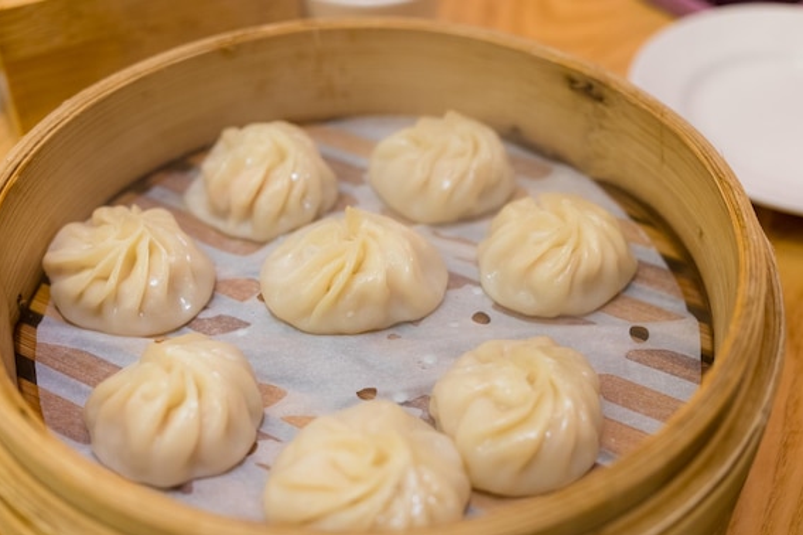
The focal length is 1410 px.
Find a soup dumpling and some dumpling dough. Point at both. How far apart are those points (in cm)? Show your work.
Soup dumpling: at (520, 415), depth ≈ 40.5 cm
Dumpling dough: at (366, 473), depth ≈ 38.0 cm
Difference across the image ≈ 4.6 cm
Depth difference = 40.5 - 38.0 = 2.5 cm
Total distance = sqrt(difference across the image^2 + depth difference^2) = sqrt(4.6^2 + 2.5^2) = 5.2 cm
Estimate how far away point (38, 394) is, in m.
0.427
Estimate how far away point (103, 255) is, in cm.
45.6
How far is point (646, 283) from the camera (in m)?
0.472
